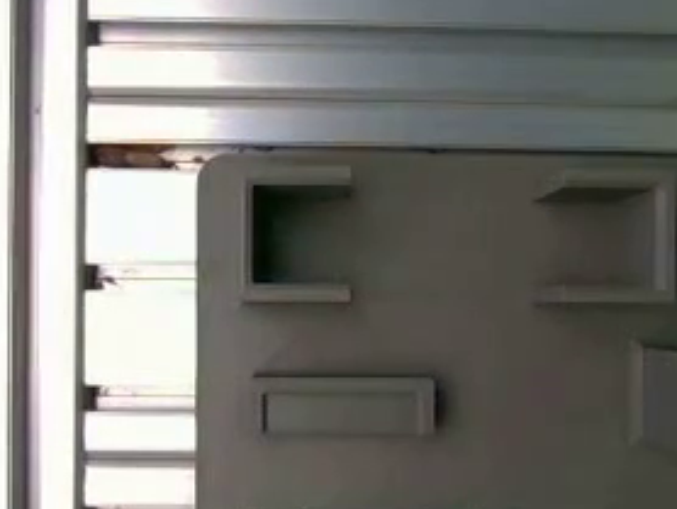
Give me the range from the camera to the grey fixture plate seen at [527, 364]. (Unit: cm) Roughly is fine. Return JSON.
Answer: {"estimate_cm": 31}
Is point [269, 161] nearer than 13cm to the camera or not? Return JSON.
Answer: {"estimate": false}
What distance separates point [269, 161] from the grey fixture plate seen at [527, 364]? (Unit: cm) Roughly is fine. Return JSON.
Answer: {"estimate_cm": 11}
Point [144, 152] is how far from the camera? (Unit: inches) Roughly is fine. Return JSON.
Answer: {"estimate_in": 13}
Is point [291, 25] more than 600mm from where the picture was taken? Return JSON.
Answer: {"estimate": false}
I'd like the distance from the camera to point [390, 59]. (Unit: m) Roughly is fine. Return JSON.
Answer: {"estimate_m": 0.32}
